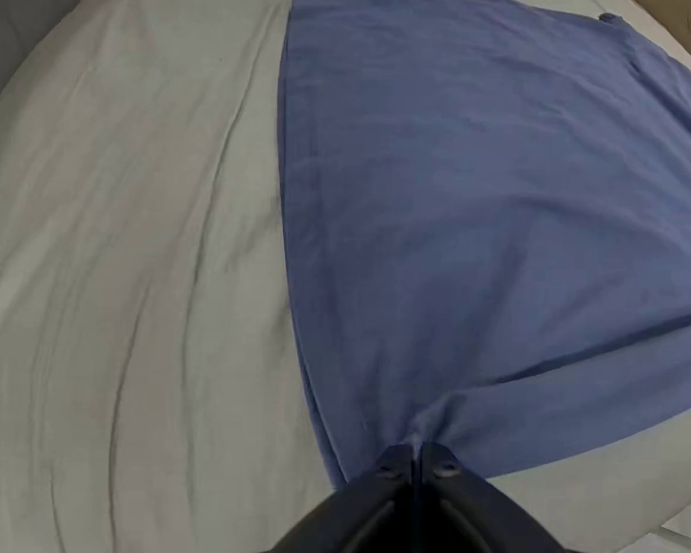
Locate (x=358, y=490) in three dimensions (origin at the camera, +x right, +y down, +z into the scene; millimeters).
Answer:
(1, 55, 76)

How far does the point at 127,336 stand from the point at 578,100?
0.384 metres

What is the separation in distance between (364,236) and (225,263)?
2.96 inches

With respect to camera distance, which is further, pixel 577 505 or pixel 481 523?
pixel 577 505

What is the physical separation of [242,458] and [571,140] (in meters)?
0.298

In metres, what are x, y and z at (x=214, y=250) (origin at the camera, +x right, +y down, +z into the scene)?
(-0.072, -0.015, 0.180)

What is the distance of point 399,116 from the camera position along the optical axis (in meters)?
0.213

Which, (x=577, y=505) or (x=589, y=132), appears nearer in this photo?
(x=577, y=505)

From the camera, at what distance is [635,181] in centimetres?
18.7

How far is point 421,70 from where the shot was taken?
0.772 ft

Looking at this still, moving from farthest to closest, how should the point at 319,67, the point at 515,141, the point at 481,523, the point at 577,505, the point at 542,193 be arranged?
1. the point at 319,67
2. the point at 515,141
3. the point at 542,193
4. the point at 577,505
5. the point at 481,523

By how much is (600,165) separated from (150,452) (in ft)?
1.113

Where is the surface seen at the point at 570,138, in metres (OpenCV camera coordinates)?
(0.166, -0.112, 0.207)

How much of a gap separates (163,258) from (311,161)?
102 millimetres

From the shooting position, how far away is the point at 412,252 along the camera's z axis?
0.563ft

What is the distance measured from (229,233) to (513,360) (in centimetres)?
16.3

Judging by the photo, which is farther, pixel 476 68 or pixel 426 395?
pixel 476 68

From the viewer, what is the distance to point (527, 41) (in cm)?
26.9

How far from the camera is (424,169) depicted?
0.192 meters

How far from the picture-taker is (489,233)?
17.3 centimetres

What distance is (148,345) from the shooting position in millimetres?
162

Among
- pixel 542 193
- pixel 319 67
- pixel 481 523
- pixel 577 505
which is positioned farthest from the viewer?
pixel 319 67

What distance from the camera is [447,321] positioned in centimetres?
15.7
